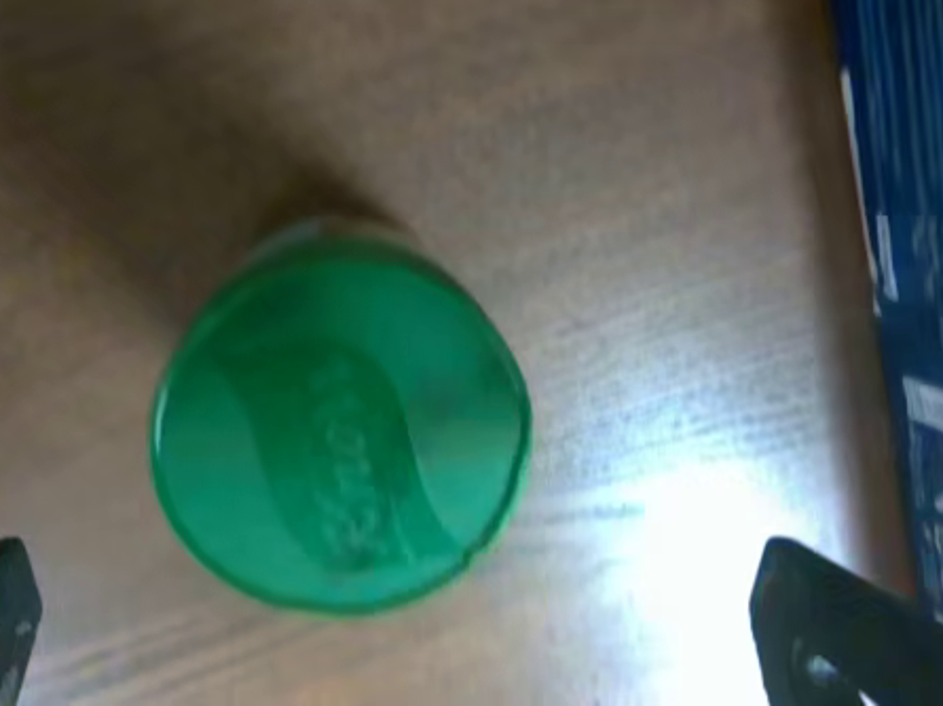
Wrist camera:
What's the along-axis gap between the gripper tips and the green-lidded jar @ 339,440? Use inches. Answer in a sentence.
The approach depth from the fingertips to the green-lidded jar @ 339,440 is about 0.9 in.

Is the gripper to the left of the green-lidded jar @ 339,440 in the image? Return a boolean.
False

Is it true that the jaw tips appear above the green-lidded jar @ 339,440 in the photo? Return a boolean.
False.

